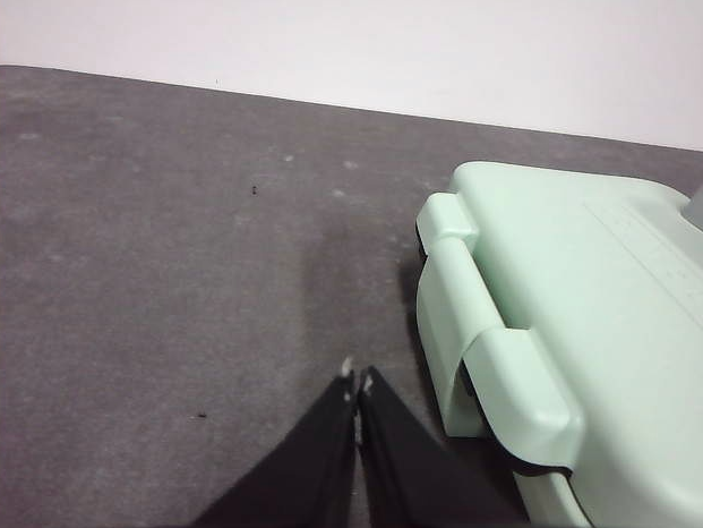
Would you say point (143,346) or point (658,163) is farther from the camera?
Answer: point (658,163)
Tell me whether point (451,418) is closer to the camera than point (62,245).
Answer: yes
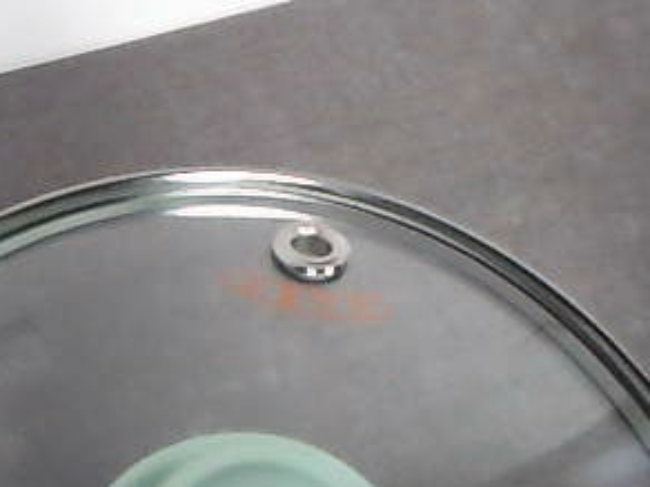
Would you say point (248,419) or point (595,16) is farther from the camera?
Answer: point (595,16)
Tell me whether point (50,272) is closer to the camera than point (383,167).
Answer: yes
